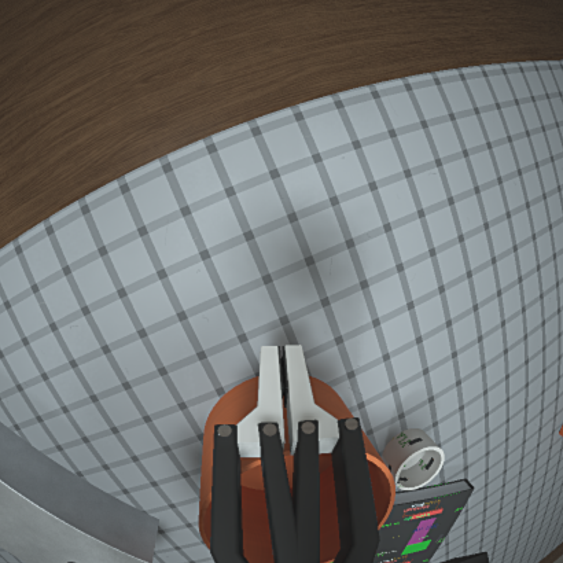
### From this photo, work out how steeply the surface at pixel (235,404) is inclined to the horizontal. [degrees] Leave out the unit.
90

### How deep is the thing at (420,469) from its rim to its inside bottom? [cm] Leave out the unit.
2.2

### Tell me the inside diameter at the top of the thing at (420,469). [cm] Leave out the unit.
3.6

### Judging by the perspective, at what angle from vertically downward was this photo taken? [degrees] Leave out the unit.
14

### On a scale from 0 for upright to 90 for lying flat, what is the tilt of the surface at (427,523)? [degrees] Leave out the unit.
90

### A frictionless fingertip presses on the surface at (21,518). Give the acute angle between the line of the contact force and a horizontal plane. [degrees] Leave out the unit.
90

